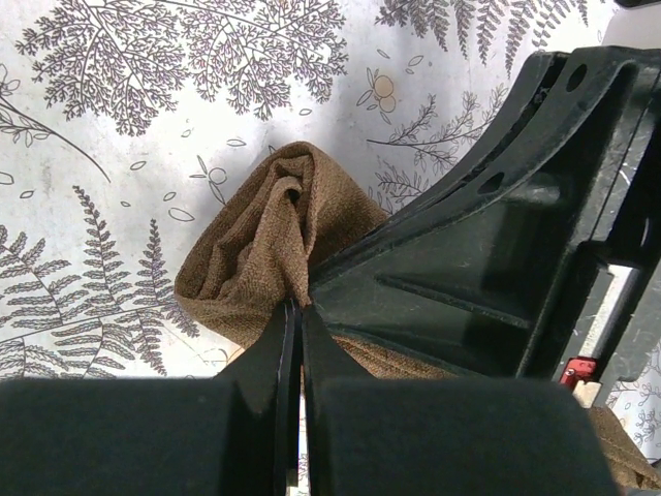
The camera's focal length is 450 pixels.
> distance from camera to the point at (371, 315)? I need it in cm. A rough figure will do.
15 centimeters.
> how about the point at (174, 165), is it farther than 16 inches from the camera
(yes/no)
No.
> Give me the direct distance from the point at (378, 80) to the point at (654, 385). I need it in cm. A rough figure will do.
31 centimeters.
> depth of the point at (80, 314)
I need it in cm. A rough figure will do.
15 centimeters.
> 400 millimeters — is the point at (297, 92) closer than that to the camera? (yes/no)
Yes.
